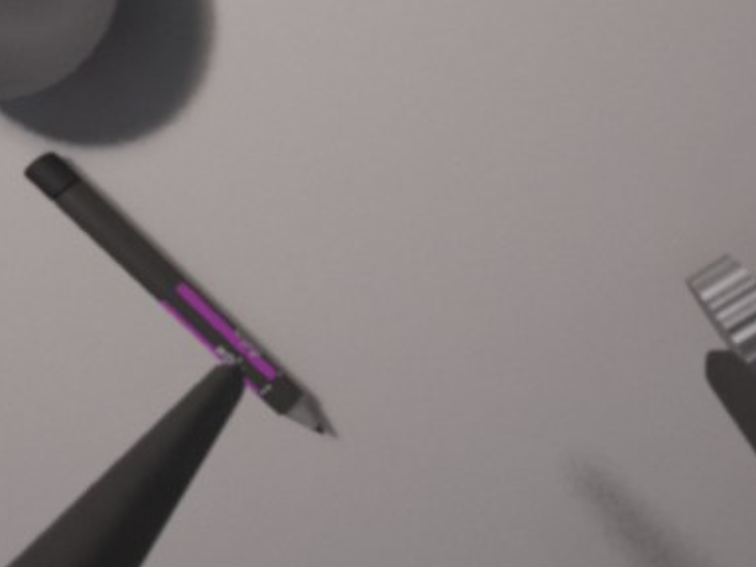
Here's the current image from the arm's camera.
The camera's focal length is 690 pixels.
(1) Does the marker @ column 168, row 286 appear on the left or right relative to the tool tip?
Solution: left
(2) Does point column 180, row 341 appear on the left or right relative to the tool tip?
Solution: left
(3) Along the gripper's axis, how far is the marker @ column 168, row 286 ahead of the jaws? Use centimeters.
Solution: 9.4
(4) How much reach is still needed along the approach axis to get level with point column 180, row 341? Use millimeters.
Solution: 105
